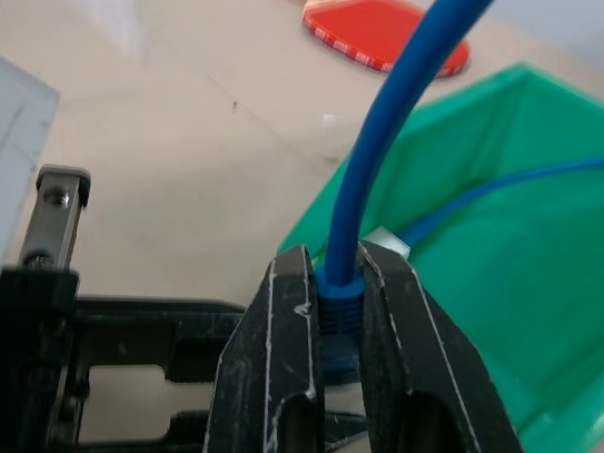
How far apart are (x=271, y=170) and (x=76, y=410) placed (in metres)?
0.18

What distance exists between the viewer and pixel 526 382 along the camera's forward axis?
17.7cm

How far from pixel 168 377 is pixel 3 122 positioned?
0.08 meters

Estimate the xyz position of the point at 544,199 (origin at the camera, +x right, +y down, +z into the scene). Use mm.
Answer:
(135, -15, 248)

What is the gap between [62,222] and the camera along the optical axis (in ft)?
0.39

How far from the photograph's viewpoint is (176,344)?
12.1 centimetres

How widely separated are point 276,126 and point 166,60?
0.382ft

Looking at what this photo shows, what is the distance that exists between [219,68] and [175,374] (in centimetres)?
27.3

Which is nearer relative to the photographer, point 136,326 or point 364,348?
point 364,348

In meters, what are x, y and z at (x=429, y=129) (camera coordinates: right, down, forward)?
(0.059, -0.045, 0.203)

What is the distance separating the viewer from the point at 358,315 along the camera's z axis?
8.2 cm

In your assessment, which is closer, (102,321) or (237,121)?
(102,321)

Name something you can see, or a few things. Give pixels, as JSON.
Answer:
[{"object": "bin", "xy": [517, 281]}, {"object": "cable", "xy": [406, 101]}, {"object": "paddle", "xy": [384, 36]}]

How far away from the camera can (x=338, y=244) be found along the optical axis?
78mm

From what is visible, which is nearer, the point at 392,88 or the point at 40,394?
the point at 392,88

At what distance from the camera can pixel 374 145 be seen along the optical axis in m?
0.07

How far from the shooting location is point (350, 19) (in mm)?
423

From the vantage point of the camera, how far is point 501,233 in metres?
0.24
